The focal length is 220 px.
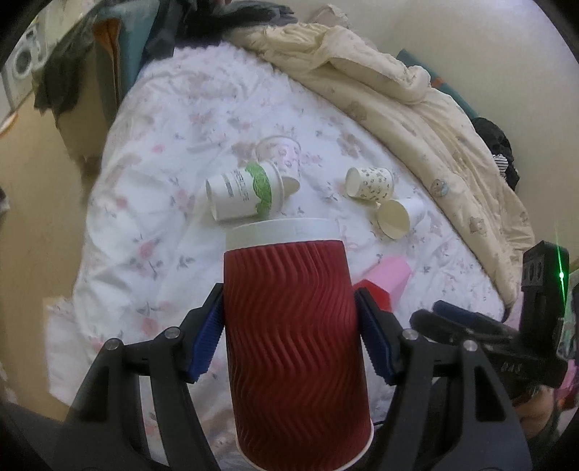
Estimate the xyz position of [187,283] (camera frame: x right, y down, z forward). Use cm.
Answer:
(-11.3, 5.5, 22.3)

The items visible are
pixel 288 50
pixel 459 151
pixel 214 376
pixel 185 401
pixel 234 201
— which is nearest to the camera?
pixel 185 401

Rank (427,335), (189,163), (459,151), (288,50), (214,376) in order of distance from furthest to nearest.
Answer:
(459,151), (288,50), (189,163), (214,376), (427,335)

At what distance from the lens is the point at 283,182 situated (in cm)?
28.8

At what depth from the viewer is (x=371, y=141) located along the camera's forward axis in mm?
487

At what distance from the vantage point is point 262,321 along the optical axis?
0.086 metres

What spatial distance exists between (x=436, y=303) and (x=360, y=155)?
0.349m

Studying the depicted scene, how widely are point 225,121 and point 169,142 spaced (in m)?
0.117

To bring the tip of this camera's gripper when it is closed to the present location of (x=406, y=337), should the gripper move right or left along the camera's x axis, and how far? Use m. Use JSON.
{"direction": "right", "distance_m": 0.047}

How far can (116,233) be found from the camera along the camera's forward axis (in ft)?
0.622

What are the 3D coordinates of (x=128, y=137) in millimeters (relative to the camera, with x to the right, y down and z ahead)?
(-263, -155, 266)

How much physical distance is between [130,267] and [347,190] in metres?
0.355

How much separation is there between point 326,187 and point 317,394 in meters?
0.333

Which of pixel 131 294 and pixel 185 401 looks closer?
pixel 185 401

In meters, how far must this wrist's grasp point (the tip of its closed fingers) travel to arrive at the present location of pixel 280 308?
0.045

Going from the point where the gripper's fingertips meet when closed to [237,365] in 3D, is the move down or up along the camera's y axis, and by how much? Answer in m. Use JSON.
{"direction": "down", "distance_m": 0.027}

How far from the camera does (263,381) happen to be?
7.9 centimetres

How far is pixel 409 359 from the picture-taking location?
0.206 ft

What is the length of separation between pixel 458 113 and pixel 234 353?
1.085 m

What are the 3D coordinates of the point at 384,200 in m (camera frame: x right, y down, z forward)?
(0.170, -0.059, 0.379)

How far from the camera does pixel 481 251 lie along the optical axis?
41.9 cm

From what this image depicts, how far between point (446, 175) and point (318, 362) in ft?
1.877

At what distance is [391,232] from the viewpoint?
369mm

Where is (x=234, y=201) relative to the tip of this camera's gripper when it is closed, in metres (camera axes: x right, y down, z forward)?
(-0.063, -0.070, 0.113)

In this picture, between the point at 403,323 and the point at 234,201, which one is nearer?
the point at 234,201

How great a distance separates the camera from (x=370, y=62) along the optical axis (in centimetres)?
42.9

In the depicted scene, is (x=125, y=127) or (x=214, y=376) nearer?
(x=214, y=376)
